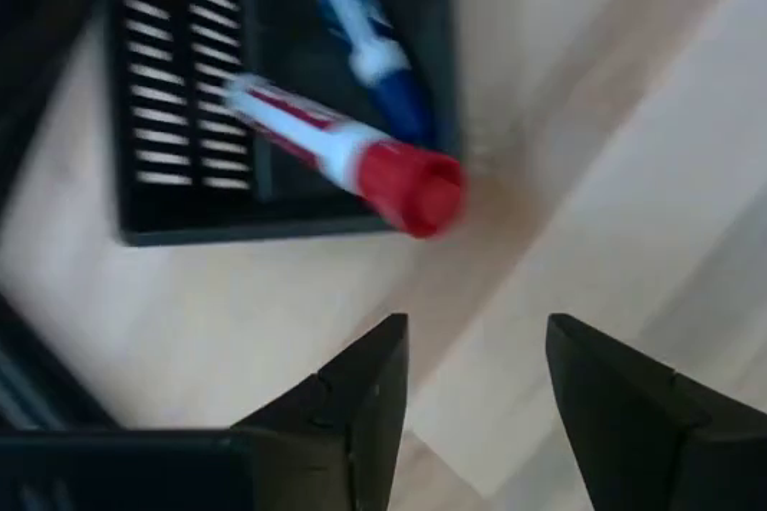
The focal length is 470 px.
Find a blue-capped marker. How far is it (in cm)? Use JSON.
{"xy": [381, 65], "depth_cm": 14.8}
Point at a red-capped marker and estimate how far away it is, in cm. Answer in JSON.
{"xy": [405, 178], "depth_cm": 9.5}
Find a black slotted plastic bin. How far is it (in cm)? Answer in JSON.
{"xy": [211, 187], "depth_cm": 16.5}
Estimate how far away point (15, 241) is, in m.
0.239
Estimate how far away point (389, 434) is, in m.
0.084
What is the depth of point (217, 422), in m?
0.204
